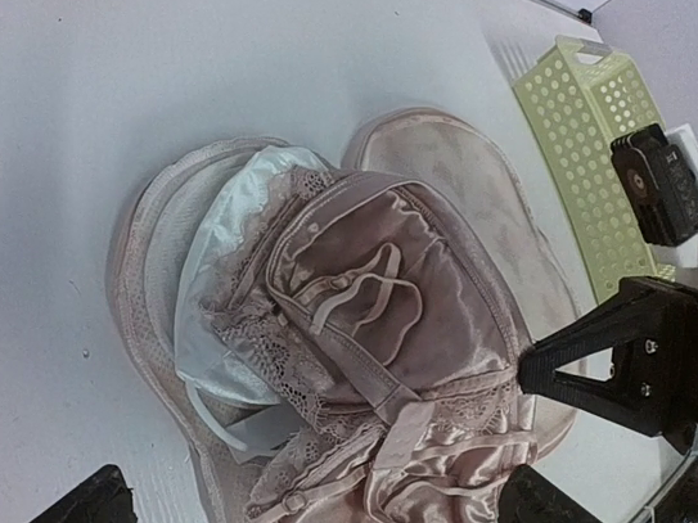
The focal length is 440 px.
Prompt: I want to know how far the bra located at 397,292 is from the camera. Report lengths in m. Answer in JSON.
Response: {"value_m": 0.204}

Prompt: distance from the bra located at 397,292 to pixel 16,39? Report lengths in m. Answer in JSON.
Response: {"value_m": 0.319}

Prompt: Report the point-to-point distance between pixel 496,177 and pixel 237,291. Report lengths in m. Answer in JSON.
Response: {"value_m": 0.266}

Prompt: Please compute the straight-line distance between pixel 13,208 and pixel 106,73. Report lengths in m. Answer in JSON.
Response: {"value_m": 0.113}

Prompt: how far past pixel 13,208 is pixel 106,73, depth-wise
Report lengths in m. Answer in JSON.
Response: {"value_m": 0.042}

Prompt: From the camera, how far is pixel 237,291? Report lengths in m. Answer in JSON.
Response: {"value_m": 0.229}

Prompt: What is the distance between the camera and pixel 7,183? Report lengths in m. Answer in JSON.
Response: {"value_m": 0.211}

